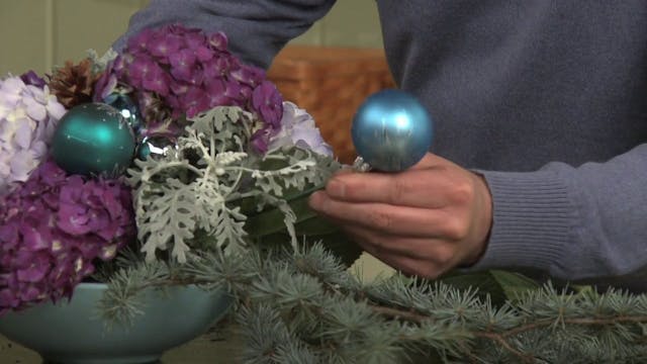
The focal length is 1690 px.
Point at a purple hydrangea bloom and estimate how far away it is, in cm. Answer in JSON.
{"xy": [190, 81], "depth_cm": 144.2}
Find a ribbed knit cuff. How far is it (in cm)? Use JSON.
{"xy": [527, 220], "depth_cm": 150.2}
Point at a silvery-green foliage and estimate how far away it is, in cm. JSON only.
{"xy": [217, 184], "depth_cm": 139.1}
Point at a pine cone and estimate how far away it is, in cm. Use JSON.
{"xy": [73, 83], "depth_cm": 151.4}
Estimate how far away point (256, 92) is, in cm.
147.5
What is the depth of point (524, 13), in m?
1.972
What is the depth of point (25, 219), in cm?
134.6
